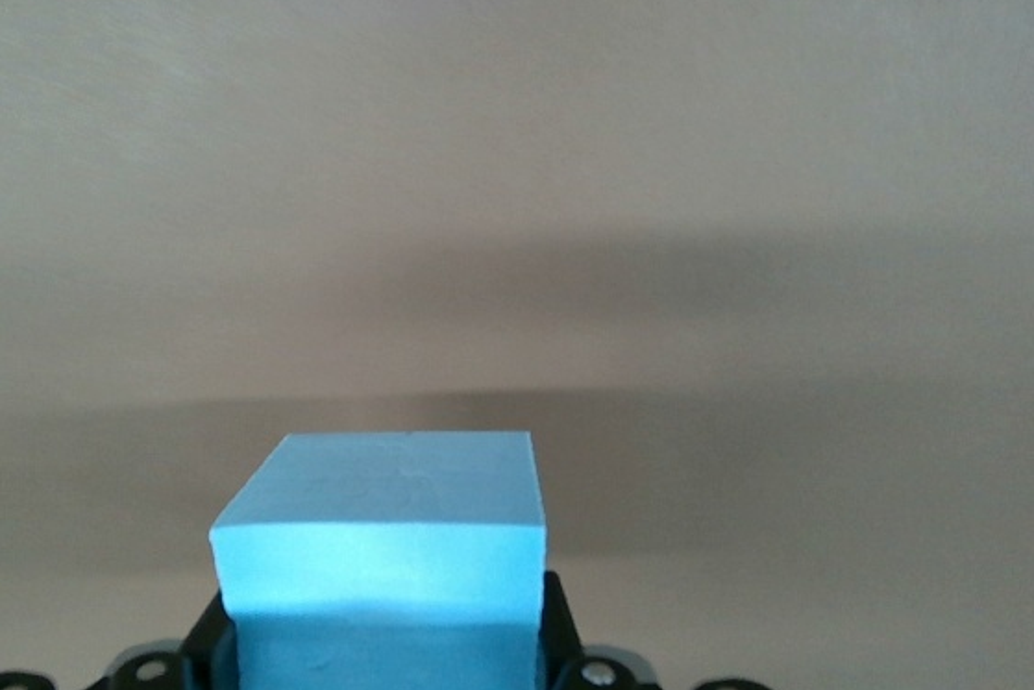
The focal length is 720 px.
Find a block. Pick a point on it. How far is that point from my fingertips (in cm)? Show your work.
Where the fingertips would meet: pixel (399, 605), depth ~ 16.4 cm
Block: pixel (378, 555), depth ~ 13.3 cm
Forward = object depth - fingertip depth = 13.3 - 16.4 = -3.1 cm
Right of the fingertips ~ -0.2 cm
Down from the fingertips ~ -2.0 cm
Distance = sqrt(forward**2 + right**2 + down**2) = sqrt((-3.1)**2 + (-0.2)**2 + (-2.0)**2) = 3.7 cm
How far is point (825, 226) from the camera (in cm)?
25.2
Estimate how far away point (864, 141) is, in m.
0.245
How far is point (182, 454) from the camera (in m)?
0.263
